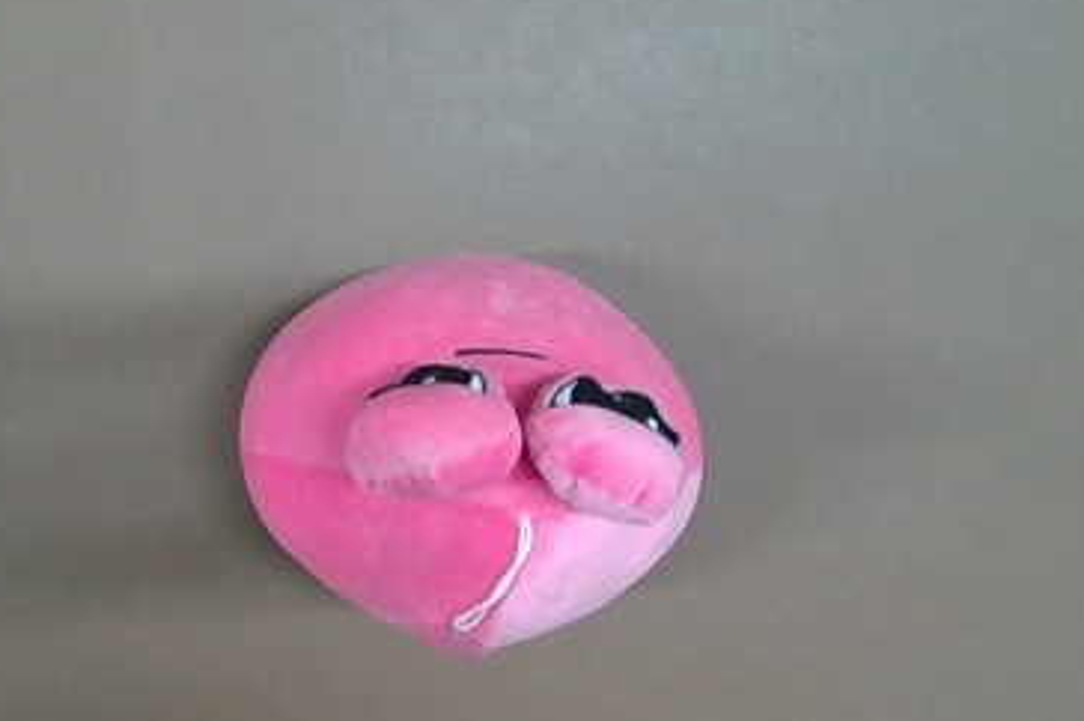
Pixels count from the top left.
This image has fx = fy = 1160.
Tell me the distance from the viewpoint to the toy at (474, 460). About 350 mm.
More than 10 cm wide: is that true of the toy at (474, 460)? yes
